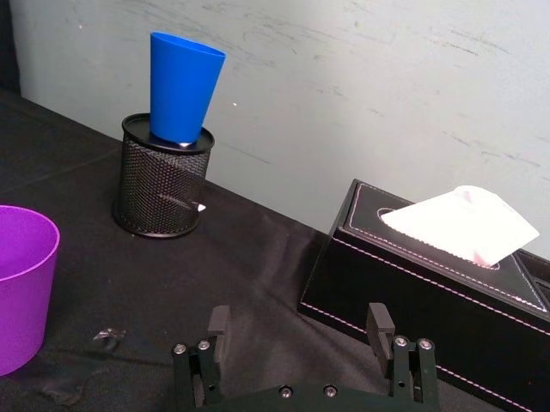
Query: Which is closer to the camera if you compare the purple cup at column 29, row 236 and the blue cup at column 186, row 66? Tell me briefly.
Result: That would be the purple cup.
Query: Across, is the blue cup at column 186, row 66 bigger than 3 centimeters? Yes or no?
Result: Yes.
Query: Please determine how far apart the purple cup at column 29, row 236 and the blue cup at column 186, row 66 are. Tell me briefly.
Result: About 16.4 centimeters, straight-line.
